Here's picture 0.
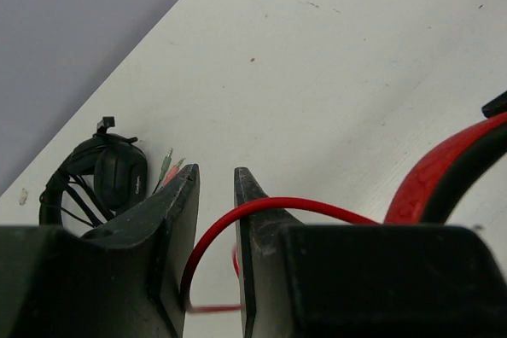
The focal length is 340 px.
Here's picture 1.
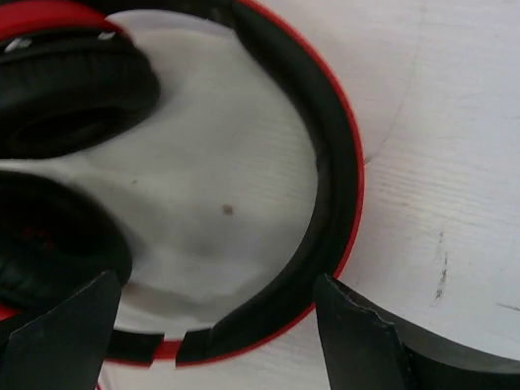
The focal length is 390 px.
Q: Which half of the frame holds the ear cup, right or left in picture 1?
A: Left.
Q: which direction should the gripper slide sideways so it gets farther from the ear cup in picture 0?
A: Right.
